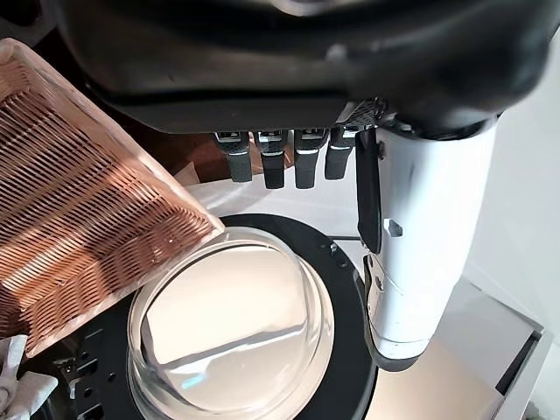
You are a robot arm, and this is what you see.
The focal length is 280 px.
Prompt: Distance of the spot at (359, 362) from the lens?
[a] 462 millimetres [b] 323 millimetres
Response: b

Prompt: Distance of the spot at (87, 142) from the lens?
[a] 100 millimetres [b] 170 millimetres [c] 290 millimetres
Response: c

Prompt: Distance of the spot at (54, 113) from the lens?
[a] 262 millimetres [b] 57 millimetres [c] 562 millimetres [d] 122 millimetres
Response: a

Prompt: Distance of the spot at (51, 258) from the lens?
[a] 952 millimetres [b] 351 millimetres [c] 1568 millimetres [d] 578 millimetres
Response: b

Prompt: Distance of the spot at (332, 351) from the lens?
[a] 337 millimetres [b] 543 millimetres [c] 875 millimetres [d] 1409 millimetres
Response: a

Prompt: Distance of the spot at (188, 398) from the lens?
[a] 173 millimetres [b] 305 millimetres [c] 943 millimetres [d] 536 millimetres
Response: b

